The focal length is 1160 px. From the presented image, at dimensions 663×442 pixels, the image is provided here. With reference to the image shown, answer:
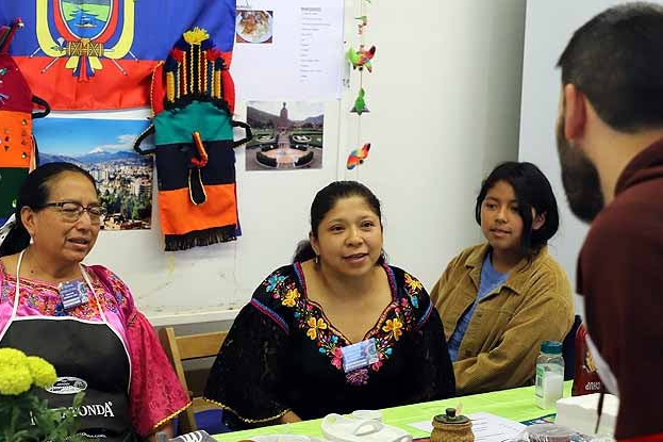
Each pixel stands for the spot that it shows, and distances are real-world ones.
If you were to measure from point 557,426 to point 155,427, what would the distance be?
1179 millimetres

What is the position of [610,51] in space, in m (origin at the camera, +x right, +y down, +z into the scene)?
(0.33, -0.20, 1.41)

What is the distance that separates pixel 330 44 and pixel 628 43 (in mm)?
2808

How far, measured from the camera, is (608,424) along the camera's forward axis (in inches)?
94.8

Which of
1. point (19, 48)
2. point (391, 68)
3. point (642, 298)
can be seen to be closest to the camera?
point (642, 298)

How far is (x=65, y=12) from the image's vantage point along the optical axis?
360 cm

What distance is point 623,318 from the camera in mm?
1282

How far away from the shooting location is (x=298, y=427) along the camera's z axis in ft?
8.14

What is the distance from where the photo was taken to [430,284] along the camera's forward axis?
16.0ft

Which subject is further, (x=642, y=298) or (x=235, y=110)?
(x=235, y=110)

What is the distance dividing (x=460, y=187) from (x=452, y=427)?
2667 millimetres

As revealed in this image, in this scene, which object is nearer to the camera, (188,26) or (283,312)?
(283,312)

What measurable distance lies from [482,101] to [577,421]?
2.64 m

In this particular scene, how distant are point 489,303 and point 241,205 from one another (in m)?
1.01

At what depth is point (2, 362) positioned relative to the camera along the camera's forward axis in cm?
153

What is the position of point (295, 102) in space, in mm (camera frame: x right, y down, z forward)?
(-128, -413, 4085)

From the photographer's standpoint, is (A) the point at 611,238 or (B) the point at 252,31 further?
(B) the point at 252,31

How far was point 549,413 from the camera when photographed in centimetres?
272

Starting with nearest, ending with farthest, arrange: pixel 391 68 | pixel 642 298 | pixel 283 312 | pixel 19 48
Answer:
pixel 642 298
pixel 283 312
pixel 19 48
pixel 391 68

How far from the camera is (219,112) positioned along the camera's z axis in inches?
154

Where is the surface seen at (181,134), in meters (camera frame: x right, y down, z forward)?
(-0.50, -0.29, 3.84)

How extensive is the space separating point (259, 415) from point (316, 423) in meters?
0.39

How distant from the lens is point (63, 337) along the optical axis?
284 centimetres
